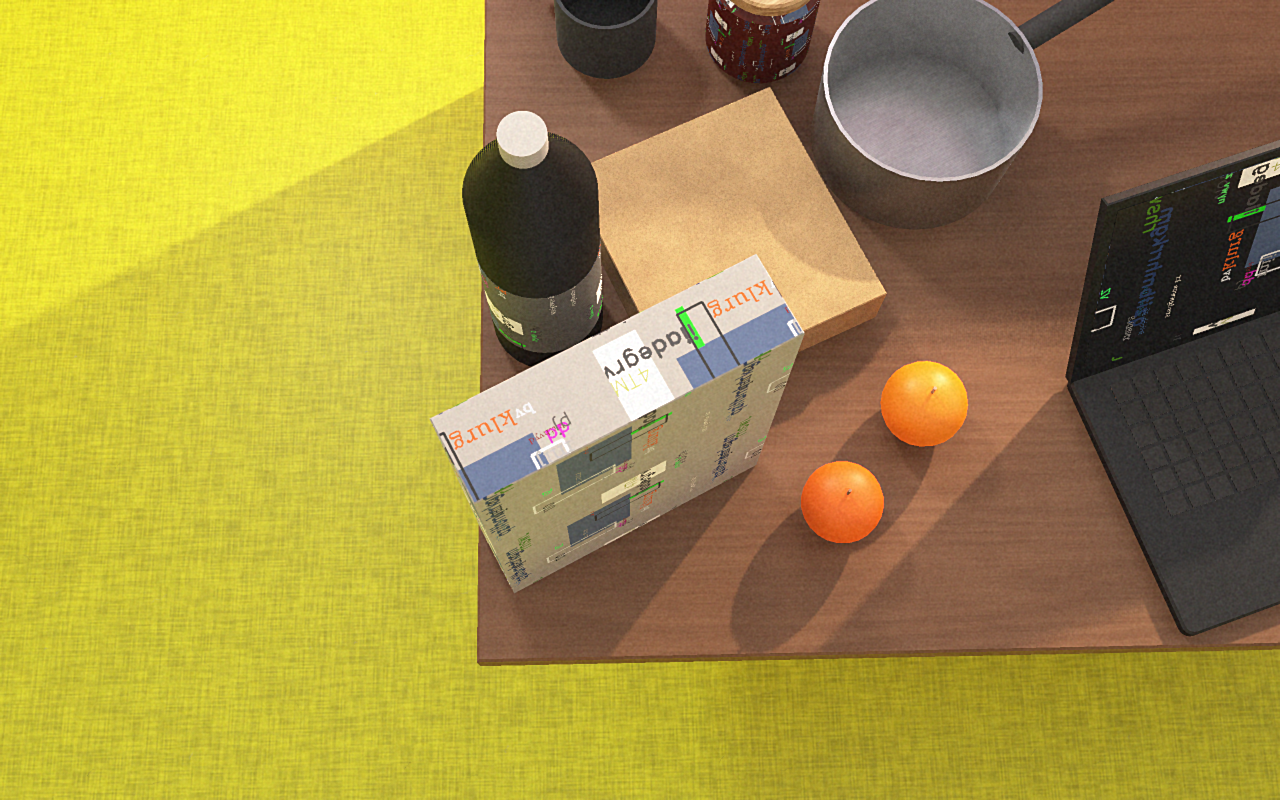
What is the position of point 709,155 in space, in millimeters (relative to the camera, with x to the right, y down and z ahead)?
(55, -194, 1113)

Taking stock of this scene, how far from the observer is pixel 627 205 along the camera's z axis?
3.608ft

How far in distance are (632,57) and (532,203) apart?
35.3cm

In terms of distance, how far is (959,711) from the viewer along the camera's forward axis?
1.664 metres

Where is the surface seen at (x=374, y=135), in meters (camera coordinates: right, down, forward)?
(-0.354, -0.353, 1.875)

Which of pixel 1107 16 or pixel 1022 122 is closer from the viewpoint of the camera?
pixel 1022 122

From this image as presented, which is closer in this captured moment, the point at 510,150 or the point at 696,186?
the point at 510,150

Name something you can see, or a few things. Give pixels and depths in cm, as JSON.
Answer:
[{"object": "box", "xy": [624, 422], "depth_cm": 78.6}]

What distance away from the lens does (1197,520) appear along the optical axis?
1.074m

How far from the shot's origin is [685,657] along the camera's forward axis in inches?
41.41

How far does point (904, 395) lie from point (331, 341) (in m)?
0.946

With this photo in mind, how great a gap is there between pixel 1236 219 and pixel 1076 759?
0.848 metres

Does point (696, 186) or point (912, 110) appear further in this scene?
point (912, 110)

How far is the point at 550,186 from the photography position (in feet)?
2.829

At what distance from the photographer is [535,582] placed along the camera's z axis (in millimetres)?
1065

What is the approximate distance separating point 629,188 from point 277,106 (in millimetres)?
945

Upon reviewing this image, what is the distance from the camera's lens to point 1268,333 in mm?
1118

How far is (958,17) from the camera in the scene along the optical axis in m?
1.137
